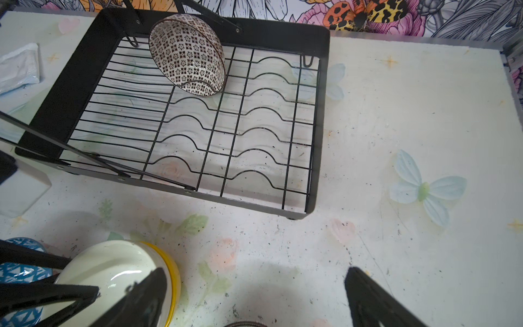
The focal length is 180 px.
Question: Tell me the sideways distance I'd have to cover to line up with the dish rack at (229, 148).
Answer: left: 1.6 inches

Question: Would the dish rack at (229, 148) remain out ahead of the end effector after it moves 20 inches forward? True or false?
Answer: false

